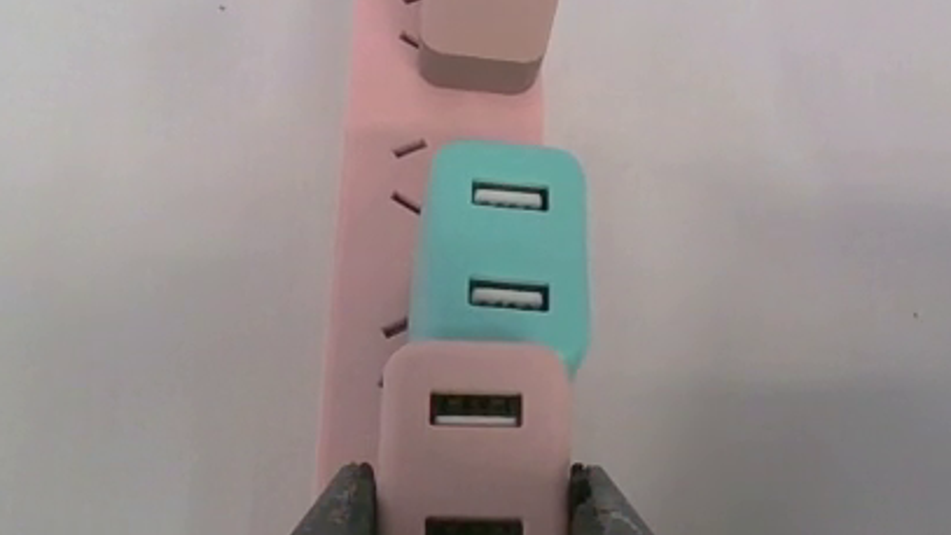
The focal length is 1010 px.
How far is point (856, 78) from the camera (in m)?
0.279
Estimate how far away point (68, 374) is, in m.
0.215
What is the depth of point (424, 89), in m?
0.207
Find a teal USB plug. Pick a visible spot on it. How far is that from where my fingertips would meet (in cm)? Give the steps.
Where the fingertips would meet: pixel (478, 493), depth ≈ 14.9 cm
Teal USB plug: pixel (501, 251), depth ≈ 15.2 cm
Ahead = object depth - fingertip depth = 15.2 - 14.9 = 0.3 cm
Right of the fingertips ≈ 0.3 cm
Down from the fingertips ≈ -3.6 cm
Straight-line distance = √(ahead² + right² + down²) = √(0.3² + 0.3² + (-3.6)²) = 3.6 cm
